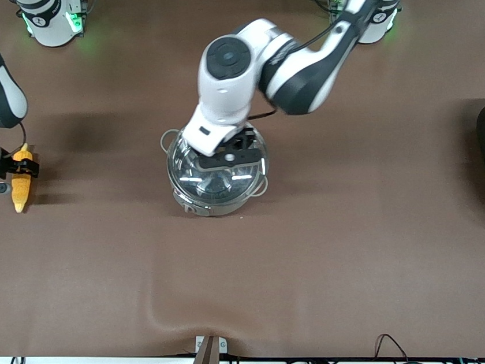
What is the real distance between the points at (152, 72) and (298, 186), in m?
0.590
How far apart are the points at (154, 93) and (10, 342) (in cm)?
79.0
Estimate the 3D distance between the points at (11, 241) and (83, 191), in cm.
23.3
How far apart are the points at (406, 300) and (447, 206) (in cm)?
29.2
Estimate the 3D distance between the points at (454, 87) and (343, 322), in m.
0.808
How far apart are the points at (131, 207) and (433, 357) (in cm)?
86.1
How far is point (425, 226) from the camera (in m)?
1.044
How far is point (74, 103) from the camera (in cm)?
120.5
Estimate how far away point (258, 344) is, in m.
0.941
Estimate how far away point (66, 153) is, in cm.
115.3
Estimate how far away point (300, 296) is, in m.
0.990
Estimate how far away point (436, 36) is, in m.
1.262
